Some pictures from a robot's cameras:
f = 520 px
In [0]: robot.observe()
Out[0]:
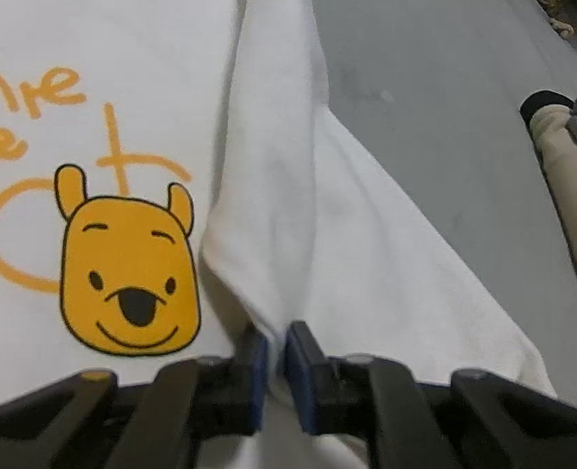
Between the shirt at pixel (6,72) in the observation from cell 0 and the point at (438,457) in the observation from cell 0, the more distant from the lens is the shirt at pixel (6,72) in the observation from cell 0.
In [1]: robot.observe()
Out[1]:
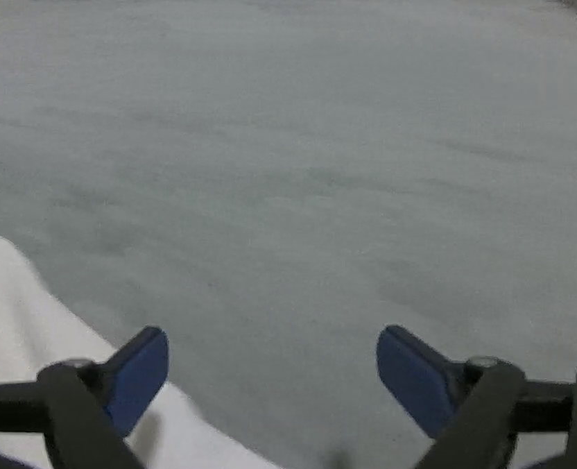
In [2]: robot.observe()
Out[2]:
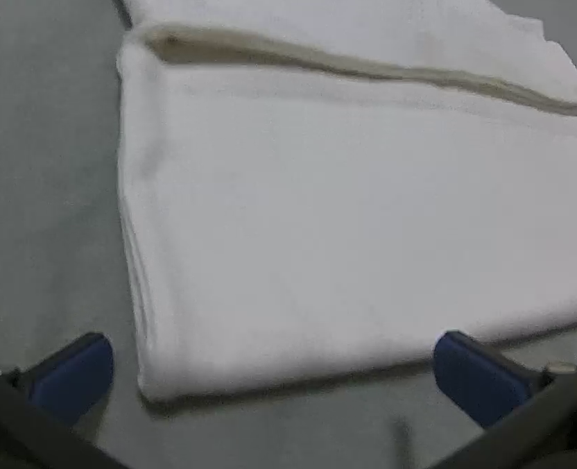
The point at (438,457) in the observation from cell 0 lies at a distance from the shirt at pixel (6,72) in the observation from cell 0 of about 16.7 cm.
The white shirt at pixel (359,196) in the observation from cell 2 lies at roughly 22.8 cm from the camera.
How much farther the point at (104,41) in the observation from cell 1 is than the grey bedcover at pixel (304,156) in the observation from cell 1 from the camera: 20.6 cm.
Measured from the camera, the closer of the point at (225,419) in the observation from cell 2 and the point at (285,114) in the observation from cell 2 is the point at (225,419) in the observation from cell 2.
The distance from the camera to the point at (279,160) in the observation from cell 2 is 22.5 cm.
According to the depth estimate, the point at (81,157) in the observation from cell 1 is 35.3 cm from the camera.
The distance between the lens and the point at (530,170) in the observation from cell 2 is 28.8 cm.
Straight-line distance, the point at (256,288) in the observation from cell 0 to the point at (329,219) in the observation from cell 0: 5.2 cm.
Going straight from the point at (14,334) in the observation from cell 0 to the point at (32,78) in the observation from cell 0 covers 8.8 cm.
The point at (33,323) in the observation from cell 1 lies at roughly 22.7 cm from the camera.
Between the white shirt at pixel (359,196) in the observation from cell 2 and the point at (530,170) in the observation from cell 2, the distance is 13.2 cm.
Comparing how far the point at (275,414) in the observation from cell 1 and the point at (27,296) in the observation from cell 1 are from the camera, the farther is the point at (27,296) in the observation from cell 1.
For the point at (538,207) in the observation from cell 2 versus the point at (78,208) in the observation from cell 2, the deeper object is the point at (538,207) in the observation from cell 2.
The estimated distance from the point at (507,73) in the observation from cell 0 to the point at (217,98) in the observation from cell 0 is 34.2 cm.
